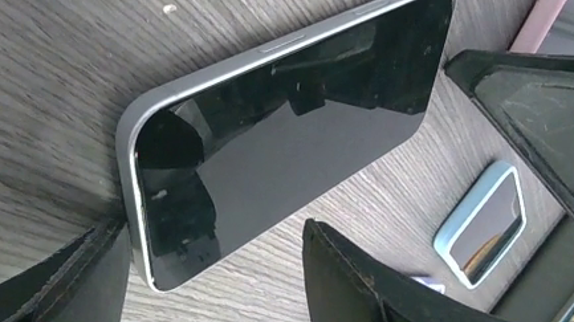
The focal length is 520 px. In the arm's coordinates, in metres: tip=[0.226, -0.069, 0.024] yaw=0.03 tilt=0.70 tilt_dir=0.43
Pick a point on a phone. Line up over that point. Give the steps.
Phone: at (239, 142)
Spot straight below the gripper: (192, 208)
Gap right in the image ~ 0.018 m
Gap up in the image ~ 0.016 m
Image right, in the arm's axes = (cos(yaw), sin(yaw)) = (cos(0.03), sin(0.03)) = (1.000, 0.030)
Image up, in the arm's axes = (-sin(yaw), cos(yaw)) = (-0.030, 1.000)
Move = gap right * image right + gap up * image up = 0.018 * (1.000, 0.030) + 0.016 * (-0.030, 1.000) = (0.018, 0.017) m
Goal = tip + move = (0.226, -0.069) + (0.018, 0.017) = (0.244, -0.052) m
Length of the move = sqrt(0.018**2 + 0.017**2) = 0.025 m
Already lined up (within 0.02 m)? 0.025 >= 0.02, so no
